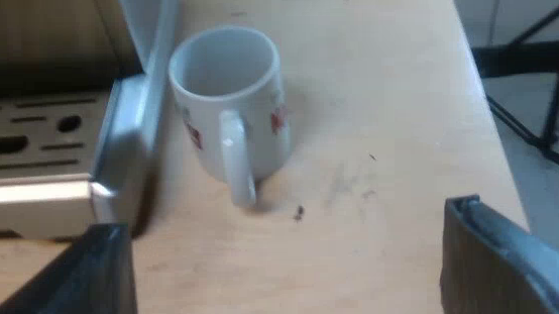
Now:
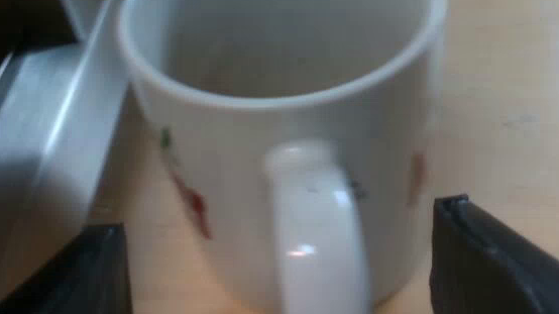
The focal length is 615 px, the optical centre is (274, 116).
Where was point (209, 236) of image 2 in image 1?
[201, 148]
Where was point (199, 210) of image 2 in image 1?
[197, 137]
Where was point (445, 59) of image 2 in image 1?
[313, 72]
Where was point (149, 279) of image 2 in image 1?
[178, 171]
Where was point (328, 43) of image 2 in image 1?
[247, 72]
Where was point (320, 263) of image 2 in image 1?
[233, 144]
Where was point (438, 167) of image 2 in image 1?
[301, 122]
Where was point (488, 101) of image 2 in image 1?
[328, 92]
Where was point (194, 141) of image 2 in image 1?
[195, 112]
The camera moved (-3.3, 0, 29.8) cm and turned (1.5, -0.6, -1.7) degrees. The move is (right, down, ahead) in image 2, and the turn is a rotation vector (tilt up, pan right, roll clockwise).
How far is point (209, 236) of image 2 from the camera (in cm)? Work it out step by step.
Same point in image 1: (201, 148)
Lens distortion: small
Without the rotation = (201, 148) rotated by (-1.5, 0.6, 1.7) degrees = (206, 162)
Shift in y = 162 - 236 = -74 px
Pixels from centre = 162 - 116 = 46 px
Depth = (focal length * move down - pixels from centre * move ahead) / shift = (615 * 0 - 46 * 29.8) / (-74) = (0 - 1370.8) / (-74) = -1370.8 / (-74) = 18.5 cm
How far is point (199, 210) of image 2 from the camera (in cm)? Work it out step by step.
Same point in image 1: (197, 137)
Lens distortion: small
Without the rotation = (197, 137) rotated by (-1.5, 0.6, 1.7) degrees = (203, 151)
Shift in y = 151 - 210 = -59 px
Pixels from centre = 151 - 116 = 35 px
Depth = (focal length * move down - pixels from centre * move ahead) / shift = (615 * 0 - 35 * 29.8) / (-59) = (0 - 1043) / (-59) = -1043 / (-59) = 17.7 cm
